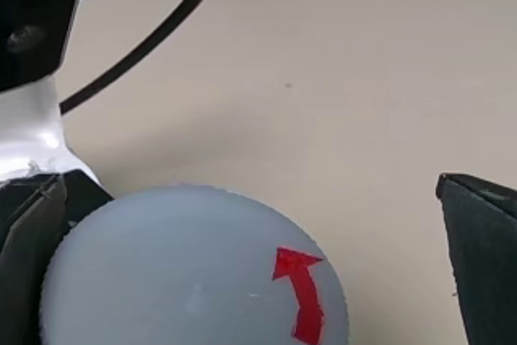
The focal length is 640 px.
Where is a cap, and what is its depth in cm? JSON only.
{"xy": [194, 316], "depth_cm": 10.3}
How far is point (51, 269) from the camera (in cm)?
10.8
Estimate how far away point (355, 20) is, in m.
0.545
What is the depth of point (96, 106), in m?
0.431
